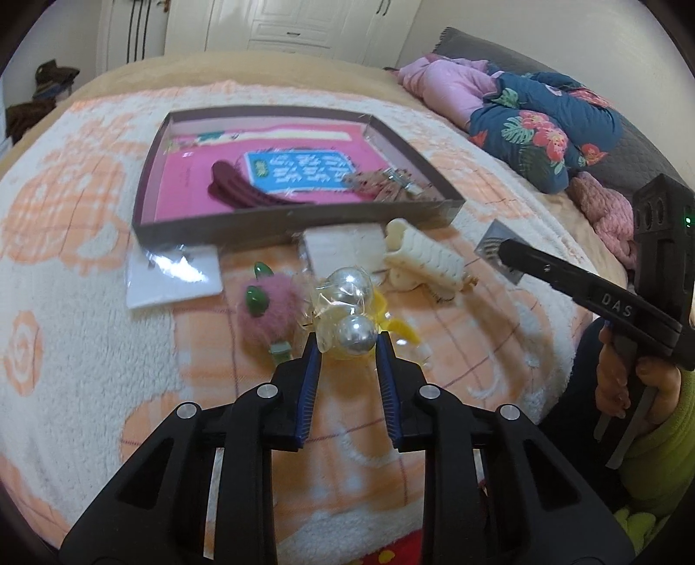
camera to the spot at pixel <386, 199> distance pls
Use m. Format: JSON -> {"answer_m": 0.238}
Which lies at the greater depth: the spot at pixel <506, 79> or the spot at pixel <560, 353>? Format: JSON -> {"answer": "spot at pixel <506, 79>"}
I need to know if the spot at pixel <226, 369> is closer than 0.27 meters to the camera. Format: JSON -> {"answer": true}
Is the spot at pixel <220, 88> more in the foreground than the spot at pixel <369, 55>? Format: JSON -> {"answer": true}
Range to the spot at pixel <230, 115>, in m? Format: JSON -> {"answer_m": 0.278}
